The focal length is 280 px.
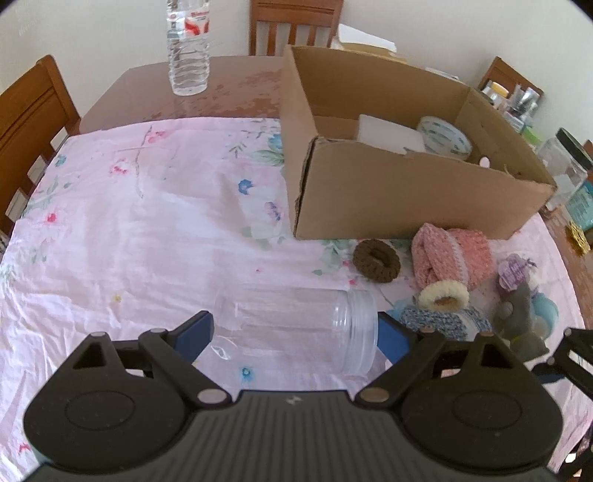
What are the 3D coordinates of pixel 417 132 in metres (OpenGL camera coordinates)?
(0.155, 0.147, -0.300)

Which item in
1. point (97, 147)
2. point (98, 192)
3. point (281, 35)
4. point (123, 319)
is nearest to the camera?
point (123, 319)

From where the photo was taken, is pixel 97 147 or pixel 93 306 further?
pixel 97 147

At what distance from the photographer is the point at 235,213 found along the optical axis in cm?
24.7

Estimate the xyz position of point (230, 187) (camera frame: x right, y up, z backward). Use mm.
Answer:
(-63, 62, -264)

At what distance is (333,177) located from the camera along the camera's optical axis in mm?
177

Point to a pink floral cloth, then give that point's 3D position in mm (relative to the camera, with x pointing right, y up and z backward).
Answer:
[129,230], at (-149, 18, -220)

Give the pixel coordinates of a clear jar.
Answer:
(296, 326)

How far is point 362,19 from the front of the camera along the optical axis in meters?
0.881

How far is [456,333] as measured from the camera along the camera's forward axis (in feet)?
0.540

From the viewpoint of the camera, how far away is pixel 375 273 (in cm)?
21.8

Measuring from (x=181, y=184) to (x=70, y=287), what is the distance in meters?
0.147

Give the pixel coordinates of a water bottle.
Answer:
(186,48)

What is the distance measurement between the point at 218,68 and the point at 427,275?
518mm

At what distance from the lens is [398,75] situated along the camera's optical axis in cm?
30.0

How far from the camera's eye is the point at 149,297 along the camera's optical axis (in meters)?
0.191

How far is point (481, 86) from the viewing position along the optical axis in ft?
3.422

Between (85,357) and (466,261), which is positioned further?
(466,261)

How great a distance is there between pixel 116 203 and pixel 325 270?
8.42 inches

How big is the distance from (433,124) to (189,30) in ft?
1.245
